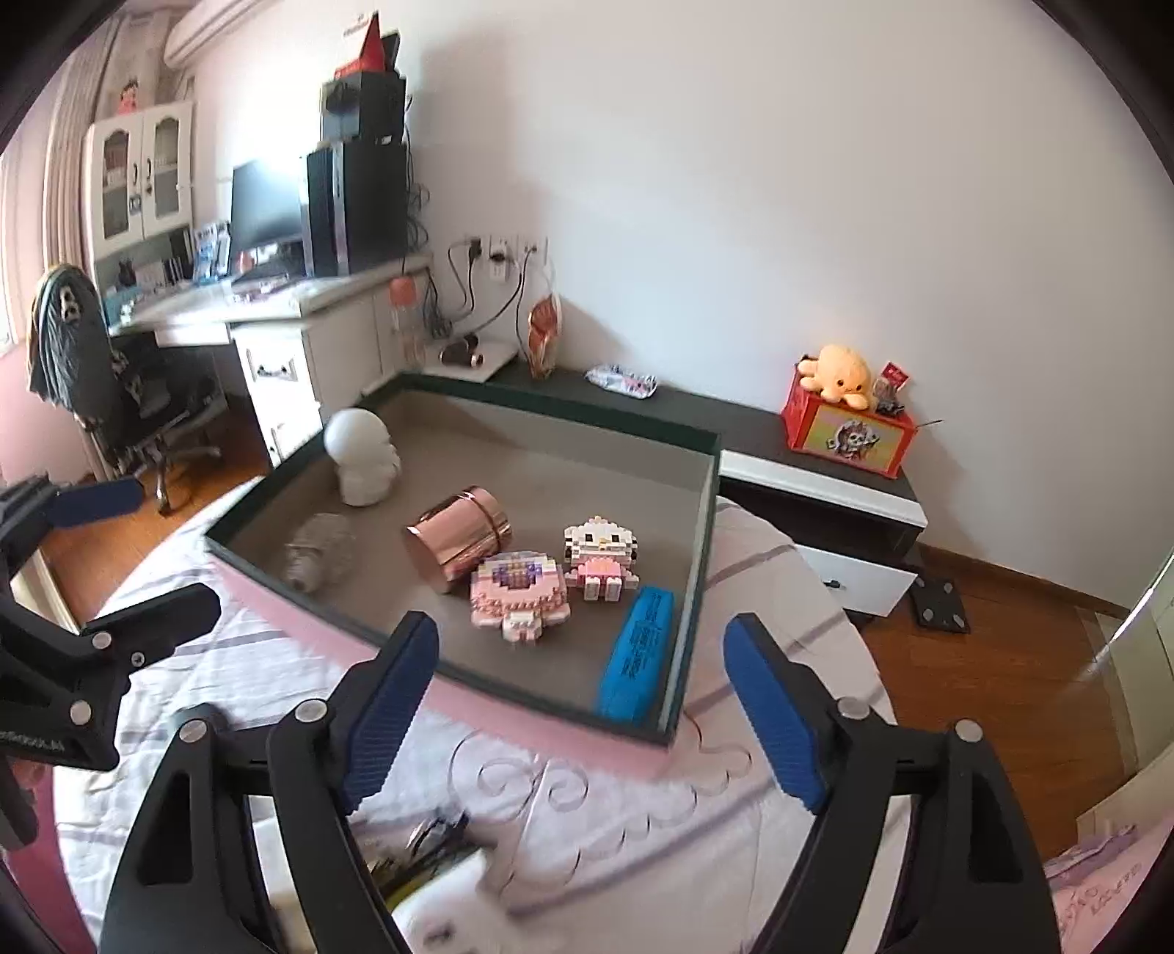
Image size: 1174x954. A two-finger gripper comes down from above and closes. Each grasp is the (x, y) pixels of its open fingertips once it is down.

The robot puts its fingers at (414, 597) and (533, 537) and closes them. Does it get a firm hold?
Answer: Yes

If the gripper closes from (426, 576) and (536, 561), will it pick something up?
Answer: No

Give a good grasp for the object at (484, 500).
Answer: [[437, 600], [522, 541]]

